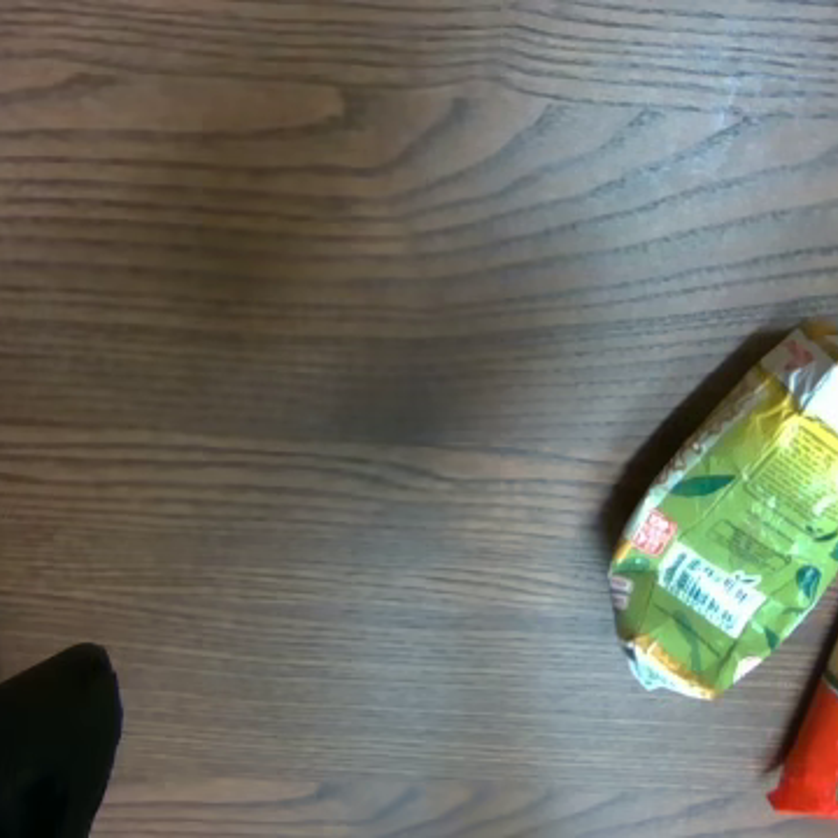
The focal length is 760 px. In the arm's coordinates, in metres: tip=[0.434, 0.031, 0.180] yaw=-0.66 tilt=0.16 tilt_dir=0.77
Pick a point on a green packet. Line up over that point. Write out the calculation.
Green packet: pixel (767, 496)
Where the gripper would land: (491, 360)
Offset right in the picture ≈ 0.089 m
Offset up in the picture ≈ -0.035 m
Picture right, in the arm's axes = (cos(yaw), sin(yaw)) = (cos(-0.66), sin(-0.66)) = (0.790, -0.613)
Picture up, in the arm's axes = (-sin(yaw), cos(yaw)) = (0.613, 0.790)
Move = offset right · picture right + offset up · picture up = 0.089 · (0.790, -0.613) + (-0.035) · (0.613, 0.790) = (0.049, -0.082) m
Goal = tip + move = (0.434, 0.031) + (0.049, -0.082) = (0.483, -0.051) m
Length of the move = √(0.049² + (-0.082)²) = 0.096 m
Lined up to begin with (within 0.02 m)? 0.096 ≥ 0.02, so no
